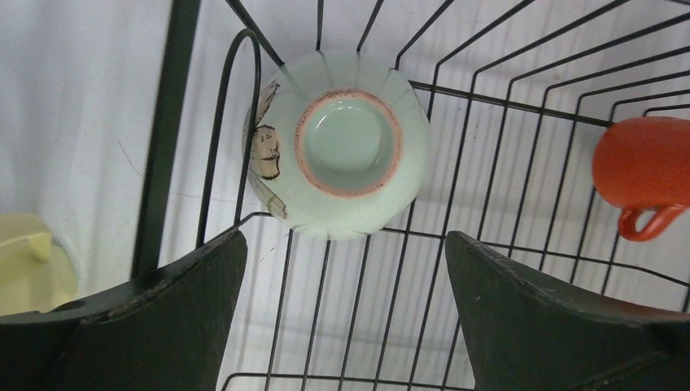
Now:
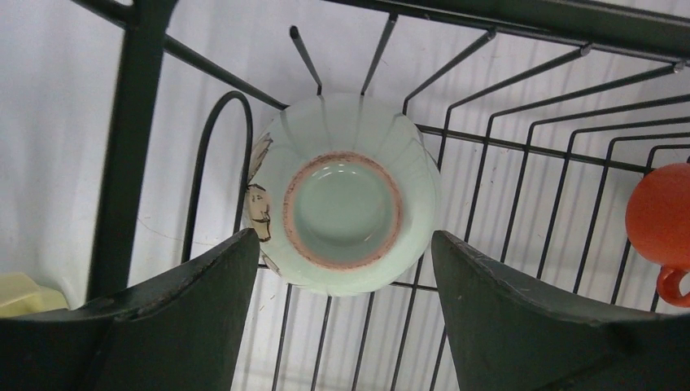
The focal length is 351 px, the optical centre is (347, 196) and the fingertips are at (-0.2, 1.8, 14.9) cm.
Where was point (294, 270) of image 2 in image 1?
[300, 206]
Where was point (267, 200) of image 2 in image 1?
[276, 138]
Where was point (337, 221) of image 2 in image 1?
[342, 153]
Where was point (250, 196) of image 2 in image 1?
[258, 137]
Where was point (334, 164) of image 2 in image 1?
[341, 99]
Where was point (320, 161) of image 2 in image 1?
[329, 96]
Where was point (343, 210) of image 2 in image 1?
[348, 142]
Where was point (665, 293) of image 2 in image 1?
[624, 232]
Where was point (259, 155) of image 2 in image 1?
[266, 99]
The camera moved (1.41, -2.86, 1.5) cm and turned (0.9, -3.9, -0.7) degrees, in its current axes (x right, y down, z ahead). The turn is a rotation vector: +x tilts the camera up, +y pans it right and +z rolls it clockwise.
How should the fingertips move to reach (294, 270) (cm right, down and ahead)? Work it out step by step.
Same point in image 1: (300, 206)
Lens distortion: small
With the camera's turn undone = (300, 206) rotated by (-0.9, 3.9, 0.7) degrees = (324, 211)
Shift in y = 211 − 270 = -59 px
Pixels from centre = 211 − 196 = 15 px
Depth = (focal length × move down − pixels from centre × move ahead) ÷ shift = (351 × (-2.86) − 15 × 1.5) ÷ (-59) = (-1003.86 − 22.5) ÷ (-59) = -1026.36 ÷ (-59) = 17.4 cm
Right of the camera = (x − centre x) × depth ÷ focal length = (294 − 347) × 17.4 ÷ 351 = -2.6 cm
Down from the camera = (y − centre y) × depth ÷ focal length = (270 − 196) × 17.4 ÷ 351 = 3.7 cm
Offset = (right, down, depth) − fingertips = (-2.6, 3.7, 17.4) − (-0.2, 1.8, 14.9) = (-2.4, 1.9, 2.5) cm
Would the fingertips close on that exact spot? no
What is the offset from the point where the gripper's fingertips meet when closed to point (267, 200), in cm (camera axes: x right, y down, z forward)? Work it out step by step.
Same point in image 1: (276, 138)
Lens distortion: small
With the camera's turn undone = (276, 138) rotated by (-0.9, 3.9, 0.7) degrees = (301, 144)
Shift in y = 144 − 200 = -56 px
Pixels from centre = 144 − 196 = -52 px
Depth = (focal length × move down − pixels from centre × move ahead) ÷ shift = (351 × (-2.86) − (-52) × 1.5) ÷ (-56) = (-1003.86 − (-78)) ÷ (-56) = -925.86 ÷ (-56) = 16.5 cm
Right of the camera = (x − centre x) × depth ÷ focal length = (267 − 347) × 16.5 ÷ 351 = -3.8 cm
Down from the camera = (y − centre y) × depth ÷ focal length = (200 − 196) × 16.5 ÷ 351 = 0.2 cm
Offset = (right, down, depth) − fingertips = (-3.8, 0.2, 16.5) − (-0.2, 1.8, 14.9) = (-3.6, -1.6, 1.6) cm
Would the fingertips close on that exact spot? no
